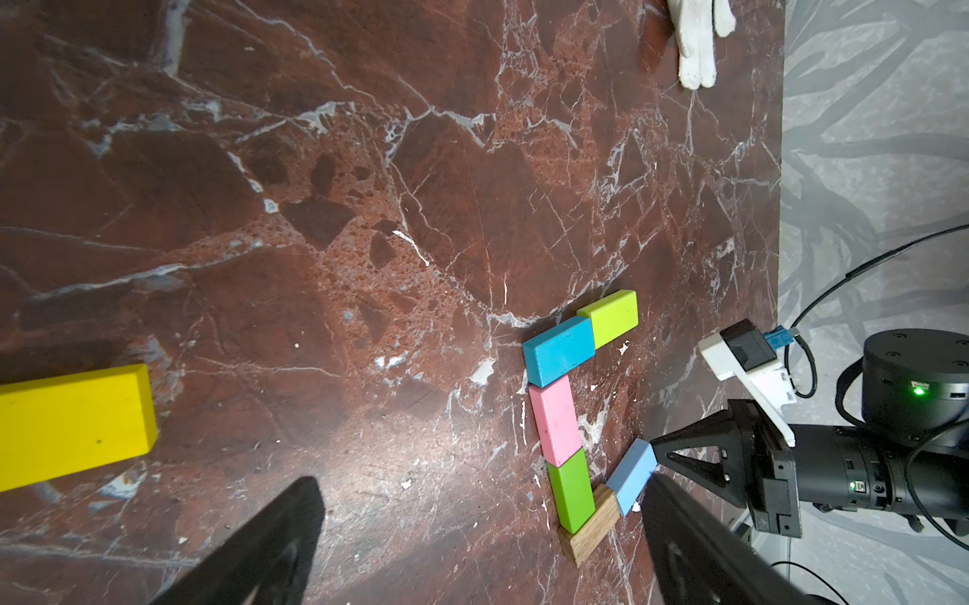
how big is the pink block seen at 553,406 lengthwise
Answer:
2.4 in.
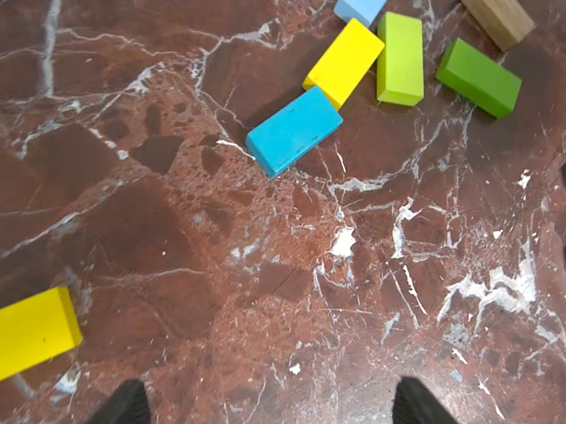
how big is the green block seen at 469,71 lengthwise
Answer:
2.5 in.
